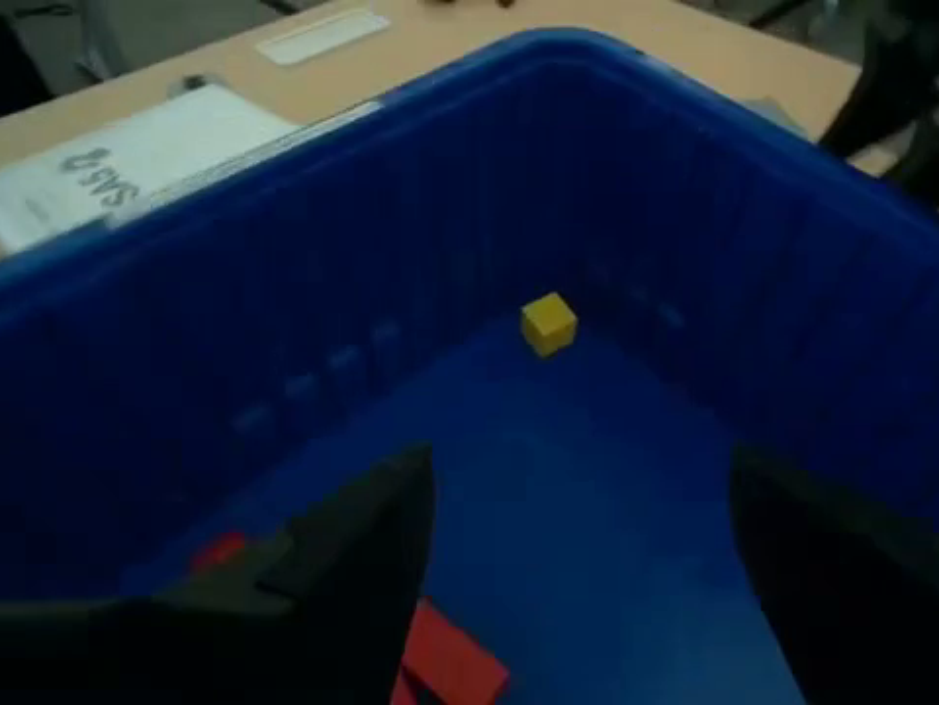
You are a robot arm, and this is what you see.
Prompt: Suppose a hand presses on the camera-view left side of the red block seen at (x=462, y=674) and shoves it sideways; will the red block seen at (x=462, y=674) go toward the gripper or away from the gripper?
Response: Toward the gripper

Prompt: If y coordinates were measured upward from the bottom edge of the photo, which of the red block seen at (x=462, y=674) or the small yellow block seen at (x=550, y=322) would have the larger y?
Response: The small yellow block

